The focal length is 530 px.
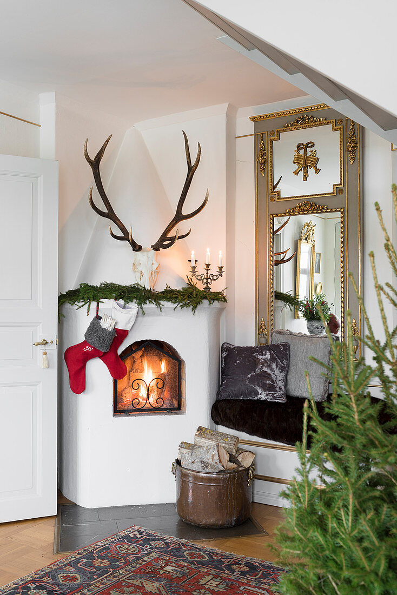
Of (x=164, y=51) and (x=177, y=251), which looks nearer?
(x=164, y=51)

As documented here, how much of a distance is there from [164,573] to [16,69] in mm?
3163

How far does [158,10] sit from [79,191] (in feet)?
5.33

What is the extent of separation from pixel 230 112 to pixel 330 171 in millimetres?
954

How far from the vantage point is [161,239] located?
12.4 ft

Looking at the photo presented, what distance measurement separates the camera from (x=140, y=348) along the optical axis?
3.77 meters

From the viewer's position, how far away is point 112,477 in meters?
3.58

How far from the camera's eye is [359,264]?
12.1ft

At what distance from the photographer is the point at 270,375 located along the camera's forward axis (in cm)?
372

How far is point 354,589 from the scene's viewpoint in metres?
1.07

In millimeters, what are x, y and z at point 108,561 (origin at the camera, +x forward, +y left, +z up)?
(2713, 461, -1353)

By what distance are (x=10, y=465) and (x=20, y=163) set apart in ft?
6.29

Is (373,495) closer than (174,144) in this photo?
Yes

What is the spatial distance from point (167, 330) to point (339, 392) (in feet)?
8.31

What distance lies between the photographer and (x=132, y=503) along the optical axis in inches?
142

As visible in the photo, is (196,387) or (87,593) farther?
(196,387)

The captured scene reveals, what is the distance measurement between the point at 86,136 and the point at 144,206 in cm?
69

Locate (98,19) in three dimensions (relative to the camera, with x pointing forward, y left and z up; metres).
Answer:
(2.84, 0.54, 1.49)

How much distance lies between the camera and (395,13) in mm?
1300

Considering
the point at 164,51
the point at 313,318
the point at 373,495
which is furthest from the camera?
the point at 313,318

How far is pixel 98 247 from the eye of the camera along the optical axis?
4020 mm

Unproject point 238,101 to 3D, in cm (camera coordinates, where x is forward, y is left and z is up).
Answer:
(407, -31, 150)

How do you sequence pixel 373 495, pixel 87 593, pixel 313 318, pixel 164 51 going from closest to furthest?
pixel 373 495
pixel 87 593
pixel 164 51
pixel 313 318
